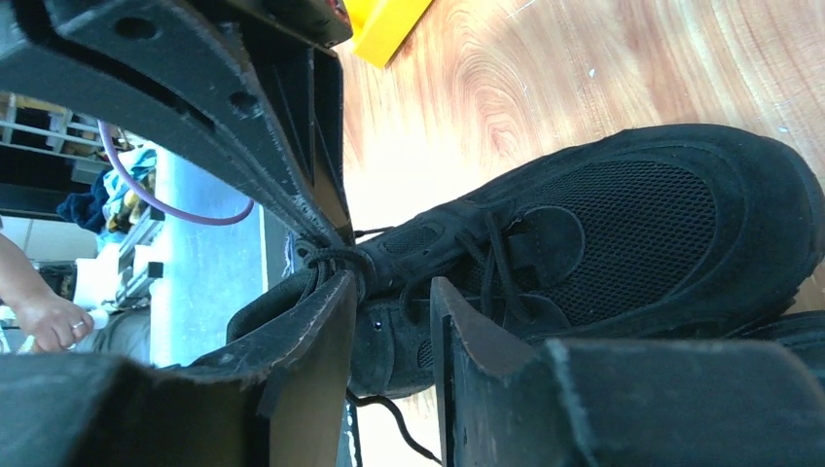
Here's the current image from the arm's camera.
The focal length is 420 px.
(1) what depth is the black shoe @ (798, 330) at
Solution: I'd estimate 12.6cm.
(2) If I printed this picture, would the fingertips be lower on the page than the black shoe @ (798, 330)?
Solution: No.
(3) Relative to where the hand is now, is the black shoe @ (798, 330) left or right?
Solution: Right!
